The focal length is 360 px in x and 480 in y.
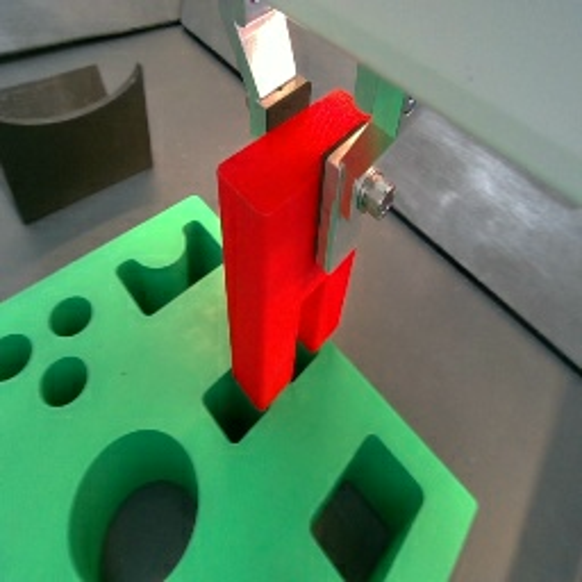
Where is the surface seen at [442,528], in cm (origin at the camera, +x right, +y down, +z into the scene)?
(7.4, 8.3, 16.5)

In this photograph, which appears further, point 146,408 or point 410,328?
point 410,328

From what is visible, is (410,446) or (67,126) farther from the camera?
(67,126)

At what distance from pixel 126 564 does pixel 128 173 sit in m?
0.258

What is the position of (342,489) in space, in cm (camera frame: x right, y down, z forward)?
(3.5, 9.0, 21.6)

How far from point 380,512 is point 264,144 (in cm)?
17.1

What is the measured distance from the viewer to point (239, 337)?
6.28 inches

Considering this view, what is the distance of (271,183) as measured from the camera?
115 mm

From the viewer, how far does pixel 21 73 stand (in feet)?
1.351

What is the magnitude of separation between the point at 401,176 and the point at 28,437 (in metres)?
0.344

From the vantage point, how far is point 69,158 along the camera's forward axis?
0.962ft

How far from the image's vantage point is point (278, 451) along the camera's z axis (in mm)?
174

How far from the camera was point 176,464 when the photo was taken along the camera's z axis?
186mm

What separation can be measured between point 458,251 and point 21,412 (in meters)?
0.341

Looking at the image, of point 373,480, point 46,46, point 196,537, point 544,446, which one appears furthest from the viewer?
point 46,46

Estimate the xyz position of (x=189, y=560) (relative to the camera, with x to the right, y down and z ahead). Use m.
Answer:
(-0.039, 0.082, 0.145)

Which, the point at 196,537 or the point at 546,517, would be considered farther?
the point at 546,517

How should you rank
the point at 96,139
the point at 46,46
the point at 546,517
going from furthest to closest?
the point at 46,46, the point at 96,139, the point at 546,517

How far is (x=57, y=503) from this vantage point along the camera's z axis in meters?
0.149

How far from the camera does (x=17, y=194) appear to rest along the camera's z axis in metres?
0.278

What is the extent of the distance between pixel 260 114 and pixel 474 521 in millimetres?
218

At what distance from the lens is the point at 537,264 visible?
307 mm

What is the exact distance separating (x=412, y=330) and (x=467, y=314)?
57 mm
